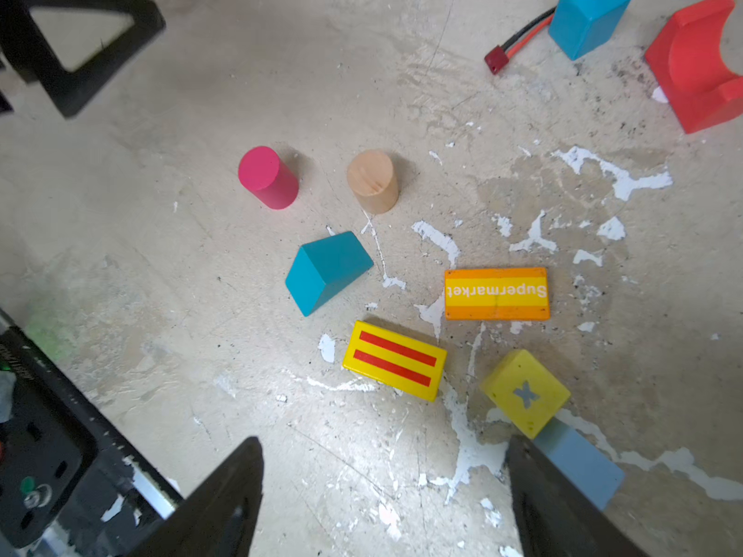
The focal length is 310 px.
how far ahead along the gripper direction is the striped yellow block at (x=394, y=360)
Answer in cm. Answer: 8.5 cm along the approach axis.
depth from camera for the orange block at (x=497, y=294)
Answer in cm. Answer: 18.4 cm from the camera.
Relative to the gripper, how far over to the left or right is the striped yellow block at (x=394, y=360) in cm? Answer: 0.9 cm to the right, more or less.
Looking at the image, how far left or right of the fingertips is the orange block at (x=497, y=294) in cm? Answer: Maybe 6.9 cm to the right.
